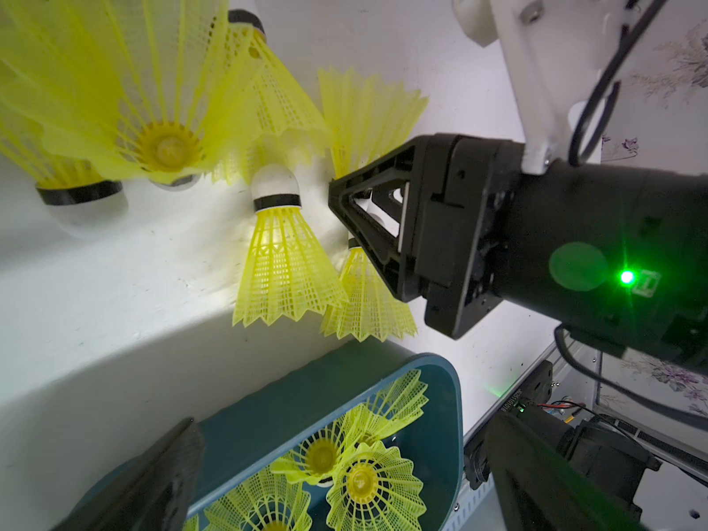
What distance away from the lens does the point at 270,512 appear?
210 mm

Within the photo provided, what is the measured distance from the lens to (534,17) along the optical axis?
0.106 metres

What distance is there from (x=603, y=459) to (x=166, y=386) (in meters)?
0.436

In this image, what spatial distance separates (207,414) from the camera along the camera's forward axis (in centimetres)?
18.1

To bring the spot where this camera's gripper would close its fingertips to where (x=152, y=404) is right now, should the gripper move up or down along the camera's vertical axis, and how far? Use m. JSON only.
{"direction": "down", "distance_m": 0.022}

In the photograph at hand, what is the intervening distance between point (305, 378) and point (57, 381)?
0.400 ft

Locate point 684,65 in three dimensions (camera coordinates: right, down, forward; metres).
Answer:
(0.430, -0.244, 0.390)

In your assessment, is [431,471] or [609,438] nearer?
[431,471]

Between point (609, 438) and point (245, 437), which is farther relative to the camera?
point (609, 438)

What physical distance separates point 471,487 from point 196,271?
0.420 m

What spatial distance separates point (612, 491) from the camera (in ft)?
1.036

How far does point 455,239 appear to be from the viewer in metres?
0.107

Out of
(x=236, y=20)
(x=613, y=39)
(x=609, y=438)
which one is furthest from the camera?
(x=609, y=438)

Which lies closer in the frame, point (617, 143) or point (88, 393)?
point (88, 393)

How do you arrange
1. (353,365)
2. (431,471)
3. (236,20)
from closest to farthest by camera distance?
(236,20)
(353,365)
(431,471)

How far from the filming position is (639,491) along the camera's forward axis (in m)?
0.306

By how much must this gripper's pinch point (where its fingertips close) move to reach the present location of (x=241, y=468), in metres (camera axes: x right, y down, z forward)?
(-0.047, 0.033, 0.034)

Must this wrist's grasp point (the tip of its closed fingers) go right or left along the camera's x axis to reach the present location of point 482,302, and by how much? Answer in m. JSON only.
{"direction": "right", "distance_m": 0.053}

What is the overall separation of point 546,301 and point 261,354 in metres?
0.160

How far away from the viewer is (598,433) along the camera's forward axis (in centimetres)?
34.8

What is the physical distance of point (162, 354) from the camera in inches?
6.27

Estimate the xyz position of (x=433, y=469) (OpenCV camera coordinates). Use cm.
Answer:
(6.7, 16.0, 25.3)

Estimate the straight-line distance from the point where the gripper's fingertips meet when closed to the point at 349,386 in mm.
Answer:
75

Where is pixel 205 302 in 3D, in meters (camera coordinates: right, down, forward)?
(-0.084, 0.020, 0.167)

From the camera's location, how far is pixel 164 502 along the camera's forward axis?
7.9 cm

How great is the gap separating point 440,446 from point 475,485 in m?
0.205

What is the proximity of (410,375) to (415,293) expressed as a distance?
0.321 feet
